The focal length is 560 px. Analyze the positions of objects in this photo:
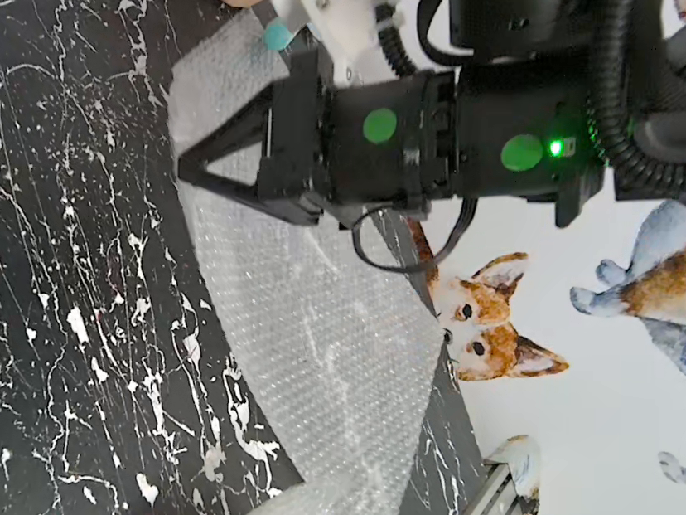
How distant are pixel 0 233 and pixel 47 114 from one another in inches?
3.46

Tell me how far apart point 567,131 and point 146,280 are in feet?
0.769

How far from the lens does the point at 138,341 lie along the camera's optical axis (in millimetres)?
328

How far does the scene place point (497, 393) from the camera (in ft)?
2.623

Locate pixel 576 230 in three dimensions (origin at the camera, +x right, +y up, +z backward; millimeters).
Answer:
(249, 22, -753)

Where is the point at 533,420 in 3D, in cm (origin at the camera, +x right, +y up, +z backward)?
(22.7, -19.7, -78.5)

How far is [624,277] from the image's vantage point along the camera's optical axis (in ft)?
2.419

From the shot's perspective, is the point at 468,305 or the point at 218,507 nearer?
the point at 218,507

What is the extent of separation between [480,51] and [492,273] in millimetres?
567

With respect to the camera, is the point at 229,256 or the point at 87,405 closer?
the point at 87,405

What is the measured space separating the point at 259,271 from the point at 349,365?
134 millimetres

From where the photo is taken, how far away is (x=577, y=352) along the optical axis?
76.1 cm

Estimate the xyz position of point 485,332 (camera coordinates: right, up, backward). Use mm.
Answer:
(171, -95, -802)

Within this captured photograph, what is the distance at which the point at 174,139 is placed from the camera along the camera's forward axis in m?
0.416

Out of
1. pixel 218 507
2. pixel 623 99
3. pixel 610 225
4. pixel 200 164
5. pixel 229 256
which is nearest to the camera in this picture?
pixel 623 99

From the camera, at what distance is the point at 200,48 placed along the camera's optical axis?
48.0cm

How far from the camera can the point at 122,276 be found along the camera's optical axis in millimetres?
332

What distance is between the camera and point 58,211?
30.5 cm

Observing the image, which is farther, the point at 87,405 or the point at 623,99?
the point at 87,405

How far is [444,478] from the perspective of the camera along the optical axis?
0.635m

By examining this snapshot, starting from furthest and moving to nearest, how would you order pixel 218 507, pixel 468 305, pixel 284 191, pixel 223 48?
pixel 468 305
pixel 223 48
pixel 218 507
pixel 284 191

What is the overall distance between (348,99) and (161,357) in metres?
0.180

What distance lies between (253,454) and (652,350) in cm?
51.6
